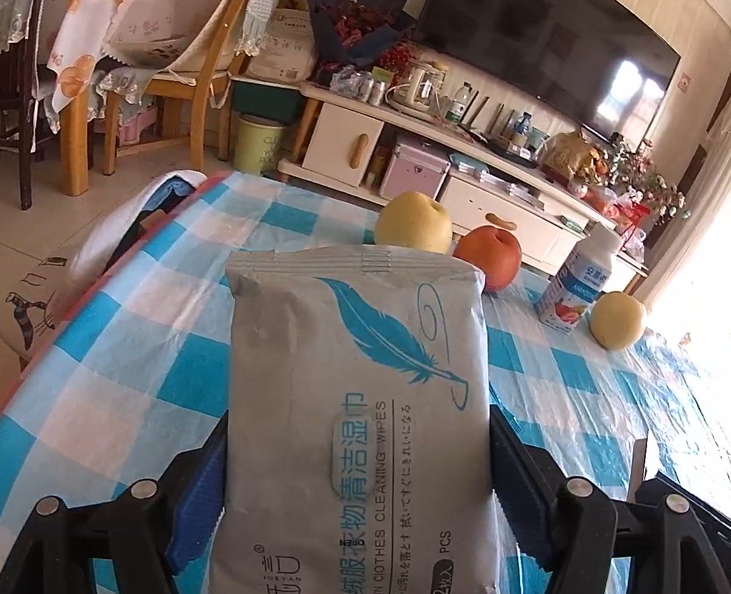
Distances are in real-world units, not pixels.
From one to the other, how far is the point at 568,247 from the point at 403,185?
0.799 metres

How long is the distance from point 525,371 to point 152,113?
1883 mm

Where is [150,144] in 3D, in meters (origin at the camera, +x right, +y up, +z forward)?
(-0.984, 0.720, 1.400)

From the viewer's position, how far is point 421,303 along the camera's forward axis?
116mm

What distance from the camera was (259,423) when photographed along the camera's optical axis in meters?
0.097

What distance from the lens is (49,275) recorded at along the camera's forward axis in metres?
0.452

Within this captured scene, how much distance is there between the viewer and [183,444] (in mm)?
168

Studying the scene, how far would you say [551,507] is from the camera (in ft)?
0.211

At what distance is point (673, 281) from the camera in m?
1.386

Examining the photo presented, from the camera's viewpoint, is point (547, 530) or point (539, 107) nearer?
point (547, 530)

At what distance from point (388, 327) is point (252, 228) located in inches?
10.94

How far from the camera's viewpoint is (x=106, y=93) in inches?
37.38

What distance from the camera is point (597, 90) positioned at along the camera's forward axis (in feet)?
4.202

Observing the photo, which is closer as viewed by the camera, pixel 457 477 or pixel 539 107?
pixel 457 477

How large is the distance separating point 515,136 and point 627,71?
0.728m

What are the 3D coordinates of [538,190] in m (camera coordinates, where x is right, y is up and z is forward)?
(0.739, 0.465, 1.421)

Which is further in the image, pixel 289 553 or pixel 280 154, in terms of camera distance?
pixel 280 154

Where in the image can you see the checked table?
(138,345)
